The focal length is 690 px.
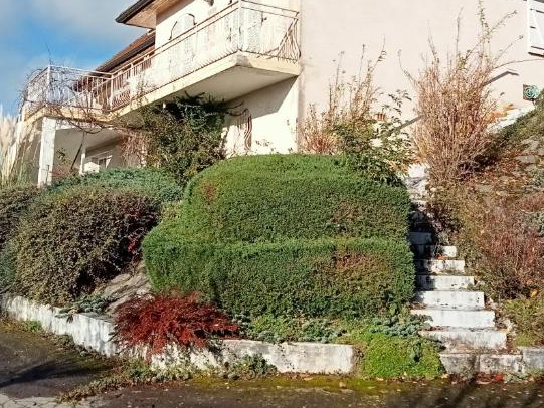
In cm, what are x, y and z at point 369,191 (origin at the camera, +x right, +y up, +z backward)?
(112, 15, -794)

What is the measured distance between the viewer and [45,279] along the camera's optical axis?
969 cm

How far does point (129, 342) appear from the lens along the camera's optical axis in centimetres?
755

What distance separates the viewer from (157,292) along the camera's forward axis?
25.8 ft

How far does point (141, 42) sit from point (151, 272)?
51.7ft

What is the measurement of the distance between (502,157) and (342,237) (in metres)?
5.24

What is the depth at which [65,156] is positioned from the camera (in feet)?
58.9

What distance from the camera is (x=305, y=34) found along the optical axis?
42.4 feet

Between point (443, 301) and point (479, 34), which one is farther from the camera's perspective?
point (479, 34)

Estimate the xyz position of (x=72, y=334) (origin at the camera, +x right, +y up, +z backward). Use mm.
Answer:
(-2479, -1603, -8979)

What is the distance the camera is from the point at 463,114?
1124cm

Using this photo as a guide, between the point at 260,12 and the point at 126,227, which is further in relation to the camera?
the point at 260,12

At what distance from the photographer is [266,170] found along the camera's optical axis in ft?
26.8

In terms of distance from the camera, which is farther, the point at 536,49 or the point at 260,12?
the point at 536,49

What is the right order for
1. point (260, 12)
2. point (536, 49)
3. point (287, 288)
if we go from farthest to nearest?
point (536, 49), point (260, 12), point (287, 288)

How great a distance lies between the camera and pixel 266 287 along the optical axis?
735 cm

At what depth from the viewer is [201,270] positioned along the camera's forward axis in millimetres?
7486

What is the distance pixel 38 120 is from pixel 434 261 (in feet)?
39.5

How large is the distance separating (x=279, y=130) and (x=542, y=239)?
614 centimetres

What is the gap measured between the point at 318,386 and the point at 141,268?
3.98 m

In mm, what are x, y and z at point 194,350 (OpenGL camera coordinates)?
(-768, -1443, -7150)

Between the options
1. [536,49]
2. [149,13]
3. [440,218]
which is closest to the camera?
[440,218]

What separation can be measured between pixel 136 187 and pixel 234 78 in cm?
317
